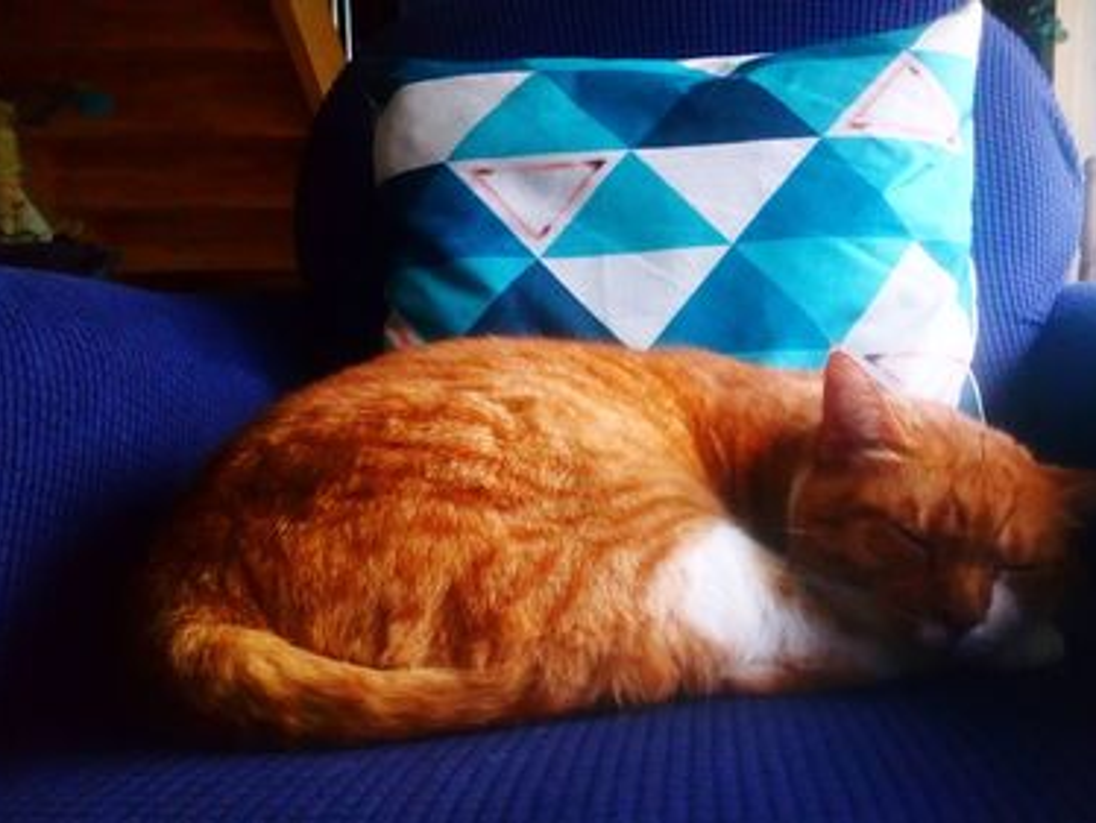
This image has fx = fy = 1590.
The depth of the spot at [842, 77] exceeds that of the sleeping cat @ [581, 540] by 214 millimetres.
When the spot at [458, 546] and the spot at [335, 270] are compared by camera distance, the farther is the spot at [335, 270].
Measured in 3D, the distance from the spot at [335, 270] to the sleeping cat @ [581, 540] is 403 millimetres.
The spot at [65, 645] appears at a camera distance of 722 millimetres.
